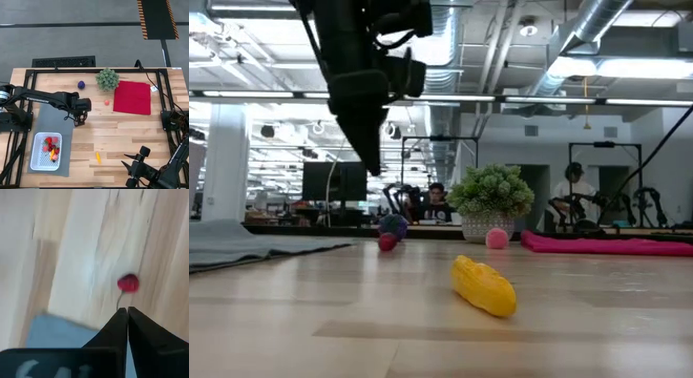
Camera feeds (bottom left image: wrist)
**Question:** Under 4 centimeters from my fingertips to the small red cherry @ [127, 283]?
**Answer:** nope

